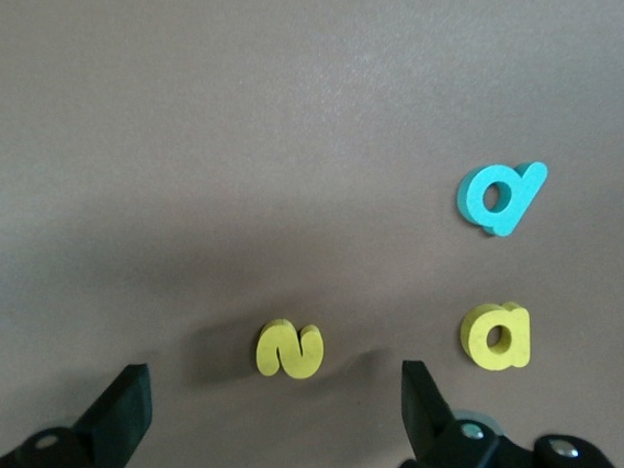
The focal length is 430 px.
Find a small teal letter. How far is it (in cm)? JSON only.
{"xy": [519, 185], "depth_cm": 15.9}
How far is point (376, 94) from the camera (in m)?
0.16
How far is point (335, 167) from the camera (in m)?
0.16
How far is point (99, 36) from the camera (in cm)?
14.9
